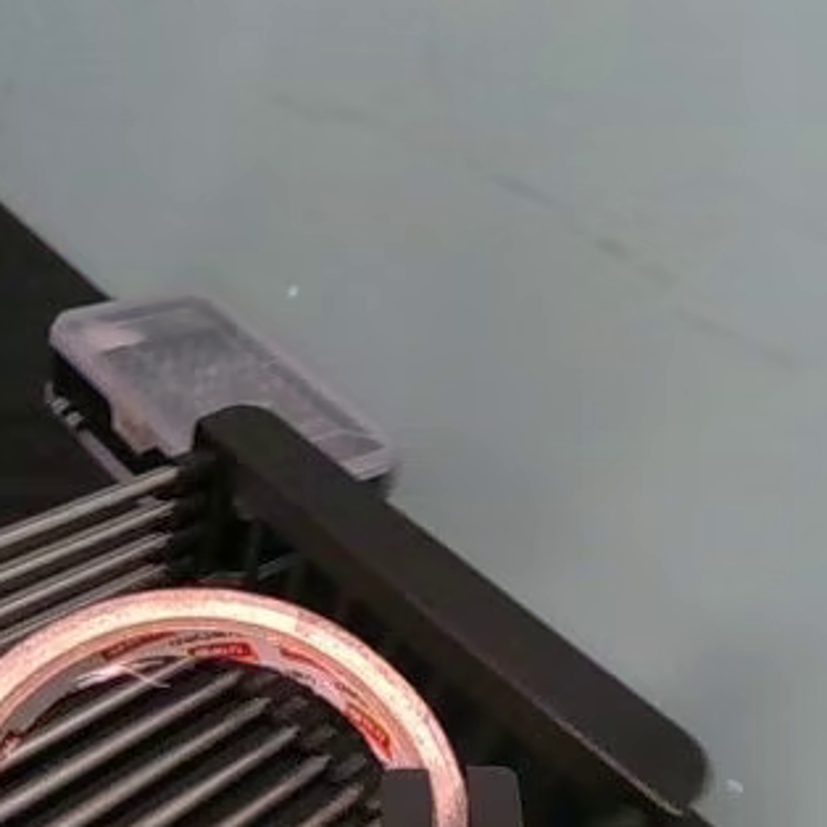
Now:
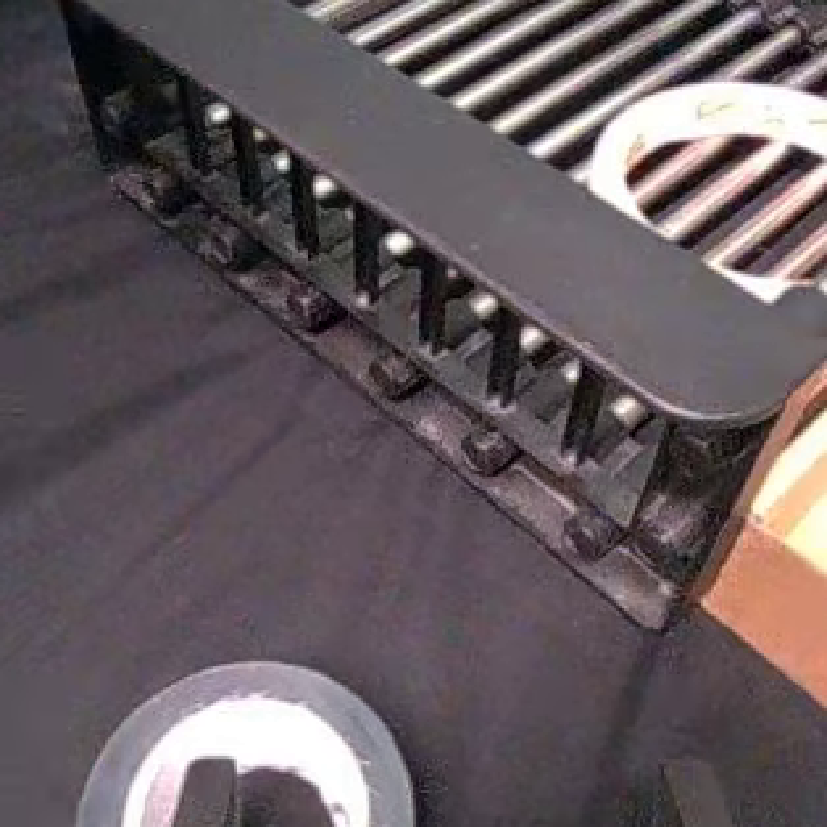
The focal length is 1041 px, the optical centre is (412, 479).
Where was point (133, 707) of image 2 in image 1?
out of view
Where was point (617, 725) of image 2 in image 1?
out of view
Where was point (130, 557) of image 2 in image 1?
out of view
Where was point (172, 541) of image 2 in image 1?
out of view
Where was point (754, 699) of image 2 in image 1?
out of view
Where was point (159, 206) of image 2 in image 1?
out of view
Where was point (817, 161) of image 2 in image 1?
out of view
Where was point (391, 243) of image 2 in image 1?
out of view
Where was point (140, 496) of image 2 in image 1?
out of view
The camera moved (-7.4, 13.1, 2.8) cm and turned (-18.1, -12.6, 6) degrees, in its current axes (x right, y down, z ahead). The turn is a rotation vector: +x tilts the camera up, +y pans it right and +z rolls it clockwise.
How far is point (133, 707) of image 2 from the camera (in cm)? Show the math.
Same point in image 1: out of view, so can't triangulate
Estimated depth: about 21.8 cm
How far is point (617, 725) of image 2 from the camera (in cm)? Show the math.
Same point in image 1: out of view, so can't triangulate
Estimated depth: about 21.7 cm
